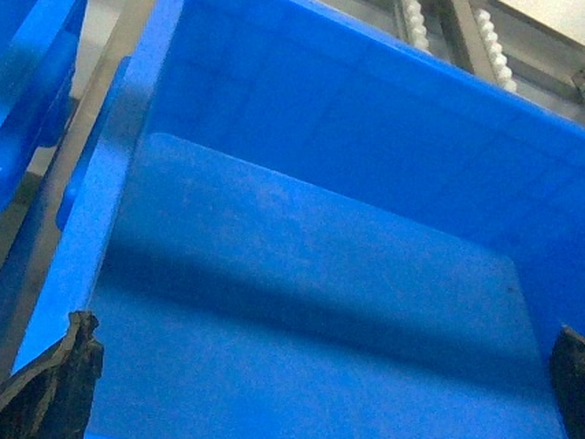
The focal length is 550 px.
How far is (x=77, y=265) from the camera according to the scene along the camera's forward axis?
0.623 feet

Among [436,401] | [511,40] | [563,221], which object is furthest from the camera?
[511,40]

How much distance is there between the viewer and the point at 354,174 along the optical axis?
1.646 ft

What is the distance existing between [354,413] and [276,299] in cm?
10.1

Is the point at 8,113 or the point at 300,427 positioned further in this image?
the point at 300,427

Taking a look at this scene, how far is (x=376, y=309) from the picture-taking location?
1.528 ft

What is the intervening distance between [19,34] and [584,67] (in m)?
1.104

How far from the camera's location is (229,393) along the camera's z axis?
1.202 ft

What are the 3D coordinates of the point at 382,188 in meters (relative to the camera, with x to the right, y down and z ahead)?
(0.083, -0.028, 0.514)

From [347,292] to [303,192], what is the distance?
0.101 m

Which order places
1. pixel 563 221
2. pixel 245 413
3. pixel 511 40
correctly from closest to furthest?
pixel 245 413
pixel 563 221
pixel 511 40

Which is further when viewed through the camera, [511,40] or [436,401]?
[511,40]

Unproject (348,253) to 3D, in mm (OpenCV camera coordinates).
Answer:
(49, 30, 487)

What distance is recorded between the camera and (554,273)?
529mm

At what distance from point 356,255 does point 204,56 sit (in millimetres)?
212

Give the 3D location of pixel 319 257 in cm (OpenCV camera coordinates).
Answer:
(2.3, 3.2, 47.0)

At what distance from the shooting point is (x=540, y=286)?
53.7 centimetres

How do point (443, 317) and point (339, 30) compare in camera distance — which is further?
point (443, 317)

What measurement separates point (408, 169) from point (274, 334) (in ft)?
0.634

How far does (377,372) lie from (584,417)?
351mm

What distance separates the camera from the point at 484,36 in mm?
922

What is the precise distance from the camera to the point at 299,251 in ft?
1.526

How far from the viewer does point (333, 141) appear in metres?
0.471
